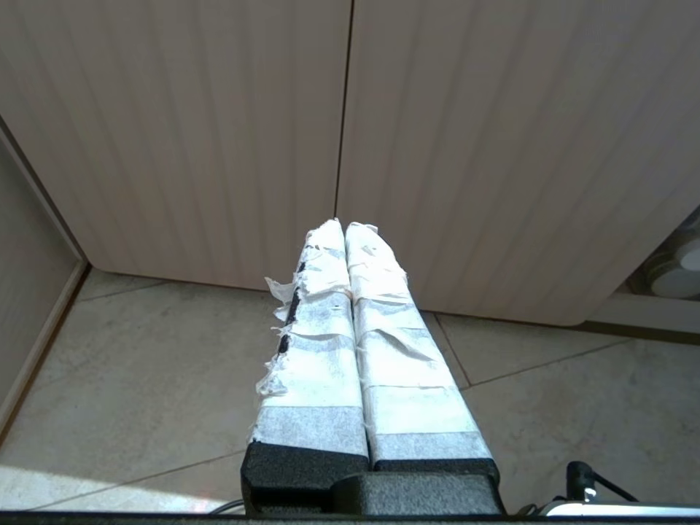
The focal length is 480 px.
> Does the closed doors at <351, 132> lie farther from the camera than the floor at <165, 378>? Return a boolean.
False
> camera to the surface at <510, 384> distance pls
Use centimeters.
80.8 cm
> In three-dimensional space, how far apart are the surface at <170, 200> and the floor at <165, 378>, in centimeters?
30.1 cm
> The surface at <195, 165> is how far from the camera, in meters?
0.592 m
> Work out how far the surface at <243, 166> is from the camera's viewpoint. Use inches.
23.1 in
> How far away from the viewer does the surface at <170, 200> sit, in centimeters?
64.9 cm
